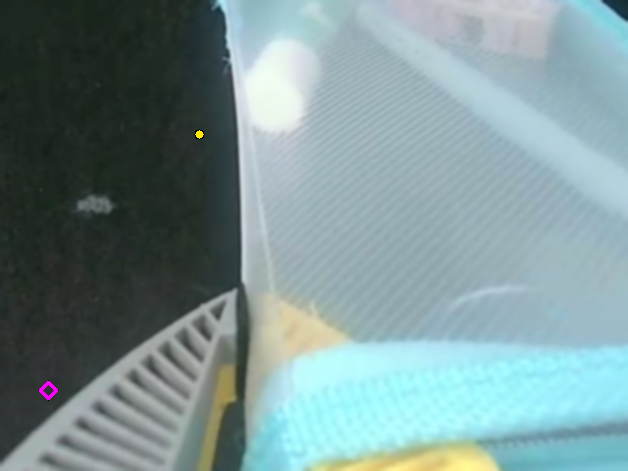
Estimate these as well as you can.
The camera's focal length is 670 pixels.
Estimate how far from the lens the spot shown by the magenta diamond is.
272 millimetres
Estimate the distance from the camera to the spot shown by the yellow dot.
268 millimetres
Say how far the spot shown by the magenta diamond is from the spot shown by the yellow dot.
118 millimetres
